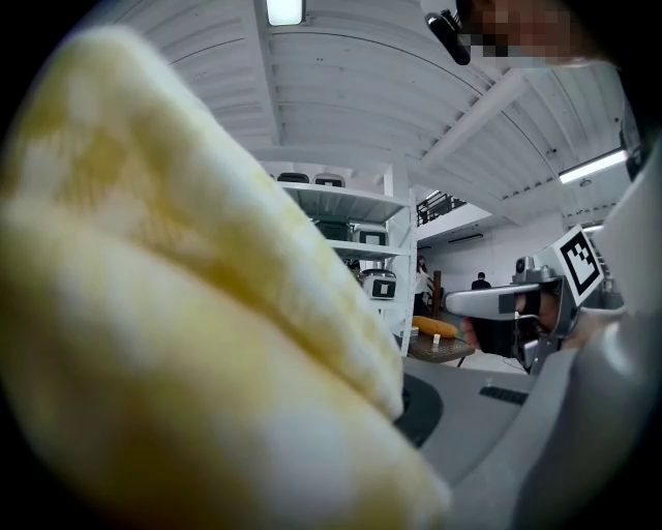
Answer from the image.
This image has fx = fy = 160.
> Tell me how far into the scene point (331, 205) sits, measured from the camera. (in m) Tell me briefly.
Depth: 1.37 m.
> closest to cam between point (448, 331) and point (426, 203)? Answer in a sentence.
Point (448, 331) is closer to the camera.
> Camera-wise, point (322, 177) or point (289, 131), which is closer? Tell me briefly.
Closer: point (322, 177)
